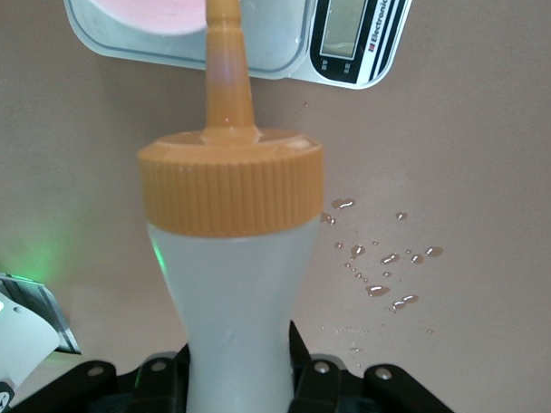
Question: Need the farther of pixel (312,400) and pixel (166,49) from the camera.
1: pixel (312,400)
2: pixel (166,49)
Answer: 2

Question: Need the farther of pixel (114,353) and pixel (377,53) from the camera.
1: pixel (114,353)
2: pixel (377,53)
Answer: 1

Question: Need the farther of pixel (294,170) and pixel (437,164) from the camera.
1: pixel (294,170)
2: pixel (437,164)
Answer: 2

Question: Could you tell me how far apart pixel (114,353) and pixel (312,400) really are?
1: 17.9 cm
2: 58.0 cm
3: 32.2 cm
4: 104.3 cm
Answer: 2

Question: What is the distance between the camera and pixel (414,51)?
1: 12.3 cm
2: 22.9 cm
3: 6.6 cm
4: 3.5 cm
Answer: 2

